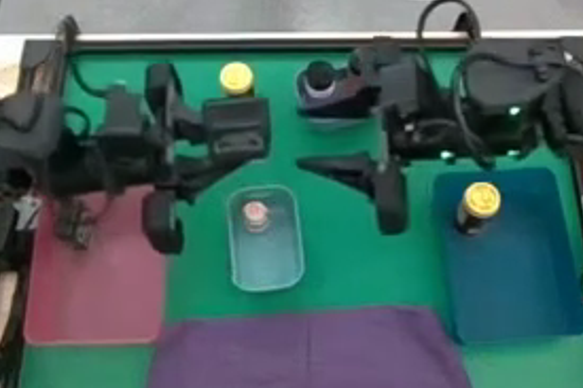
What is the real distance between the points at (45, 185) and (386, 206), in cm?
32.3
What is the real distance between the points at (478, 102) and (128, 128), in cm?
29.5
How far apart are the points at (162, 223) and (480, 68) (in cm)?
29.4
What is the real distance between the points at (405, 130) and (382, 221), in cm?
8.6
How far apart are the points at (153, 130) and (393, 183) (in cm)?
23.9
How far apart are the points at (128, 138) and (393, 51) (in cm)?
25.5
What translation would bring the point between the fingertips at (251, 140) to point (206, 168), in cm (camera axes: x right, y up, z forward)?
-4.0, -2.6, -2.1
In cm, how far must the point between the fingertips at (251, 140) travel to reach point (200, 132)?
5.2
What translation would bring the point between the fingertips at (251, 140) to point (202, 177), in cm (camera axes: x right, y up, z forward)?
-4.7, -3.4, -0.1
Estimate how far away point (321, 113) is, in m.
0.656
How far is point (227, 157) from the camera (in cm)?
63.2
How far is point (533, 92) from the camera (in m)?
0.511
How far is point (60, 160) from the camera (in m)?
0.602
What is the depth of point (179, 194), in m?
0.627
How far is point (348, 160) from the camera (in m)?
0.603
